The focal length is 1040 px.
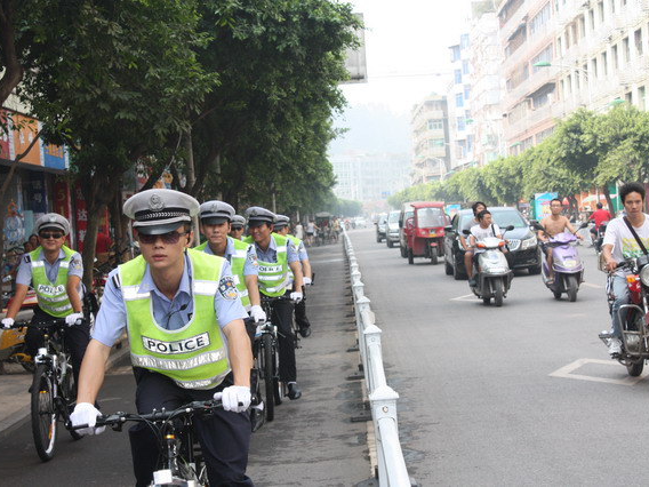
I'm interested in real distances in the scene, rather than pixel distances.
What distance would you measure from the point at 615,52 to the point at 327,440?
54.3 metres

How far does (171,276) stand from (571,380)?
635cm

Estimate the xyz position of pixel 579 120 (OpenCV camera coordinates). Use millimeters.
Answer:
(12011, -5778, 48841)

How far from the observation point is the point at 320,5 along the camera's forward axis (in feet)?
67.0

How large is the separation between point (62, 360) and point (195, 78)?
27.5 ft

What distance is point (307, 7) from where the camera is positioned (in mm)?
20029

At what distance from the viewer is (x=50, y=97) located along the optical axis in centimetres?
1618

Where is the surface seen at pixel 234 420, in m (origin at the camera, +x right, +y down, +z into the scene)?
(-0.35, 0.70, 4.07)

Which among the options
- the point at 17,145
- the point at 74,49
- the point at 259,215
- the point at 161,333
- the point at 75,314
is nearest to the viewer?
the point at 161,333

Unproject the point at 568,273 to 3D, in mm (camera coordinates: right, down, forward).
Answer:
(4011, 498, 17072)

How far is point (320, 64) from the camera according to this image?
21703 millimetres

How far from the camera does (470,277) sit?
18.4m

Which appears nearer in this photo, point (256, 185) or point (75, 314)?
point (75, 314)

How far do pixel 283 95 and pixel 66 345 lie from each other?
45.8 feet

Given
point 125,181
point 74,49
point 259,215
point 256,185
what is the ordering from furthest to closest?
point 256,185
point 125,181
point 74,49
point 259,215

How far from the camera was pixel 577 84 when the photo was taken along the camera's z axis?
69.4 m

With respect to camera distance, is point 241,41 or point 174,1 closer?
point 174,1

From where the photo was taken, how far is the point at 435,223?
33506 mm

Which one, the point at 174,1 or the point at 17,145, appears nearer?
the point at 174,1

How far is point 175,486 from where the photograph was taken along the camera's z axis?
3544 mm

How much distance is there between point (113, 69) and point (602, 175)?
34.5 m

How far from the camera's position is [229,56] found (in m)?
20.8

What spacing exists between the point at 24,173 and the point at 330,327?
1073cm
